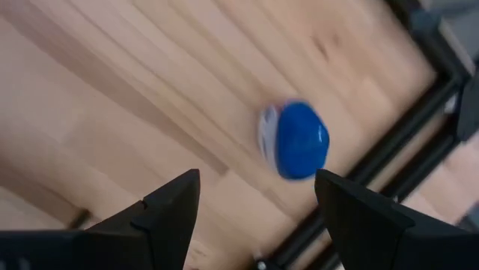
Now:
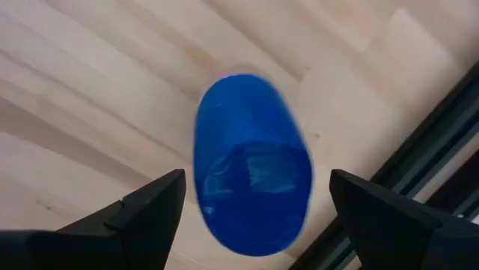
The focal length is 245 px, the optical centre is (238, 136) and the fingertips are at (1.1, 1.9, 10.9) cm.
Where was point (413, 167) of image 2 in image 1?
[373, 163]
